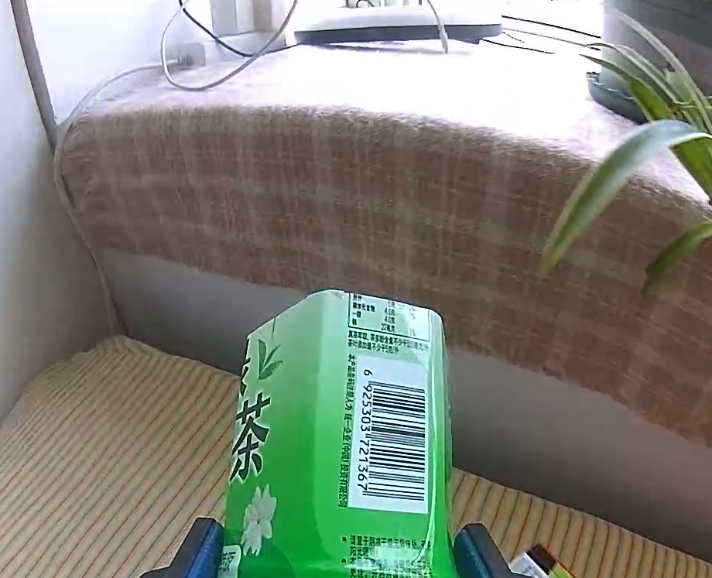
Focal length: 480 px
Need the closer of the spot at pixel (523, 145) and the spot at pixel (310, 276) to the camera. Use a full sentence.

Comparing the spot at pixel (523, 145) with the spot at pixel (310, 276), the nearer to the camera is the spot at pixel (523, 145).

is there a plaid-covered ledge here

Yes.

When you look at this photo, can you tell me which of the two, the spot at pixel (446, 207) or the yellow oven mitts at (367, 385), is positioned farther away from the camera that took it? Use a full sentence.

No yellow oven mitts in view, so I can't say.

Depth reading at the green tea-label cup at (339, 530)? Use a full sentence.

The green tea-label cup at (339, 530) sits 3.1 inches from the camera.

